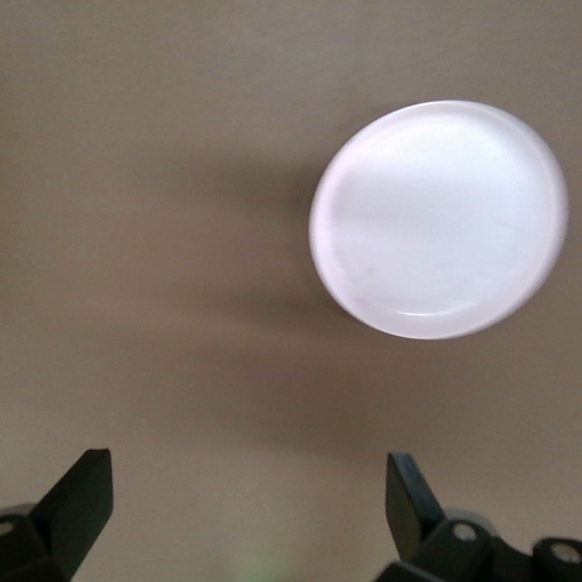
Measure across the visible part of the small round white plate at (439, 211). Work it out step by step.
True size ≈ 18.4 cm
Opposite edges: (438, 102), (438, 337)
Size in pixels = 337 - 102 = 235 px
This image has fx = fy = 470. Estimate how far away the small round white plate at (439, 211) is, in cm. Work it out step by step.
Distance = focal length × true size / size in pixels = 470 × 18.4 / 235 = 36.8 cm
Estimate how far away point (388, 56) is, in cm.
33.7
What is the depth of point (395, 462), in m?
0.138
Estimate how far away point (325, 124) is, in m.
0.358
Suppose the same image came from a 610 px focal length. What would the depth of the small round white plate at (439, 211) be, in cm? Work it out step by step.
Distance = focal length × true size / size in pixels = 610 × 18.4 / 235 = 47.8 cm
